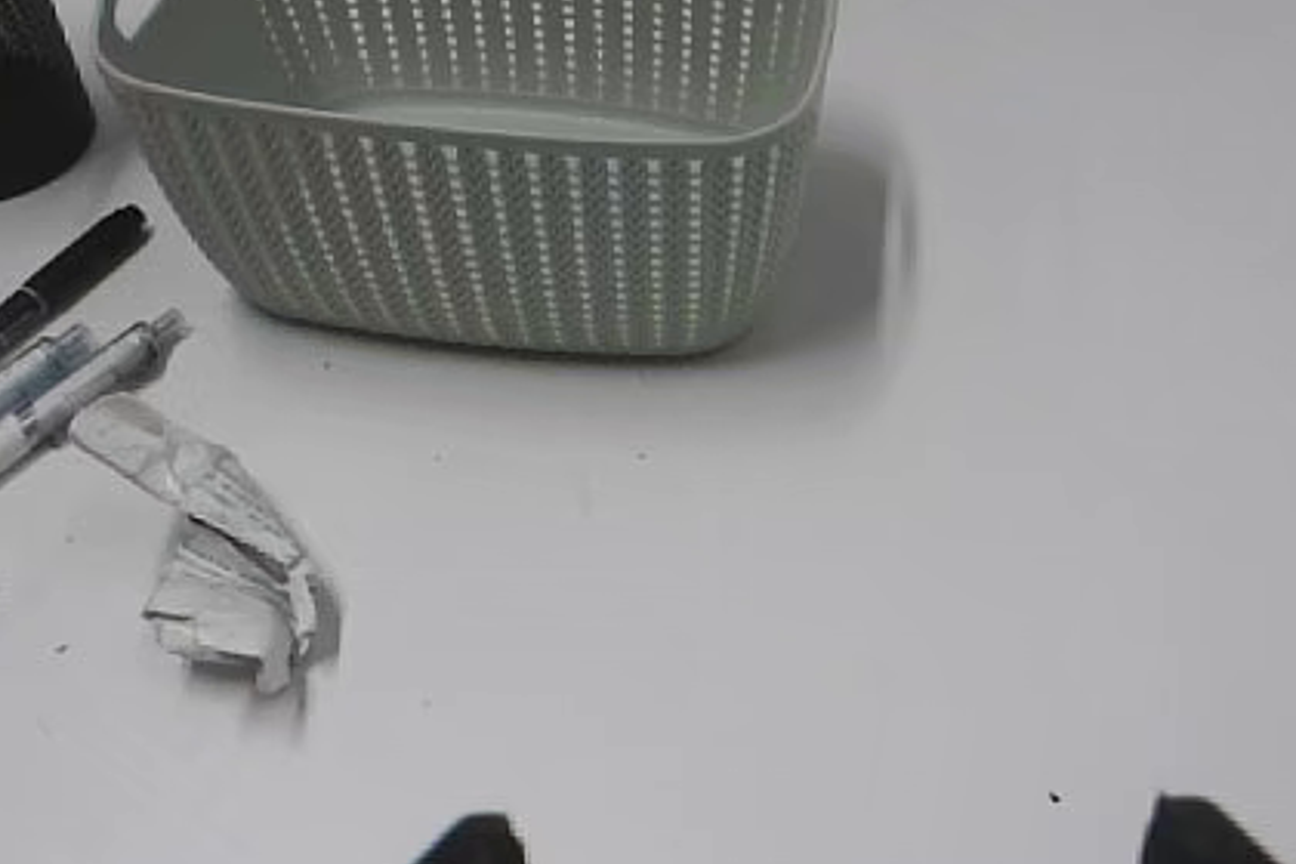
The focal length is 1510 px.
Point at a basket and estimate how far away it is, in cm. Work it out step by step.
Pixel: (486, 143)
Edges: (137, 143), (813, 143)
Span in the image = 813 - 137 = 676 px
Actual span ≈ 18.8 cm
Distance = focal length * actual span / span in the image = 1510 * 18.8 / 676 = 42.0 cm
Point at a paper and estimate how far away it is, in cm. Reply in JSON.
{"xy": [220, 544], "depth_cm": 41.7}
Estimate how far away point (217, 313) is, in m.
0.49
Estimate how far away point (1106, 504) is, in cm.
46.0
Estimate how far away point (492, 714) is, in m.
0.40
